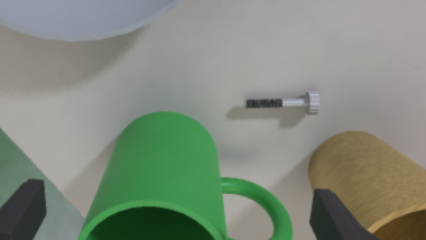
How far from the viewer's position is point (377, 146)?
10.16 inches

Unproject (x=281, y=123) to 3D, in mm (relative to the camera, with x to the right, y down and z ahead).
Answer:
(43, 2, 284)

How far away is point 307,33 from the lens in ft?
0.867

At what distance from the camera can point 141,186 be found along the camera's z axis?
19.0 cm

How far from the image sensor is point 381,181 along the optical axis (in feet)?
0.707

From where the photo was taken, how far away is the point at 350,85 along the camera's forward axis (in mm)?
277

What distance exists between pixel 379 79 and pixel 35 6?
206 millimetres

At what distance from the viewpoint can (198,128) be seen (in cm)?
27.1

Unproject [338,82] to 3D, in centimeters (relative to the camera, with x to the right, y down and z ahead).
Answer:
(7.6, -2.3, 27.6)

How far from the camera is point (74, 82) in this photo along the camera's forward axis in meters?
0.268

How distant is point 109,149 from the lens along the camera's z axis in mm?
286

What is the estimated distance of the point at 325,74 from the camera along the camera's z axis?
274 millimetres

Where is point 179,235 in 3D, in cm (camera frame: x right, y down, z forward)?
(-2.1, 6.9, 26.5)
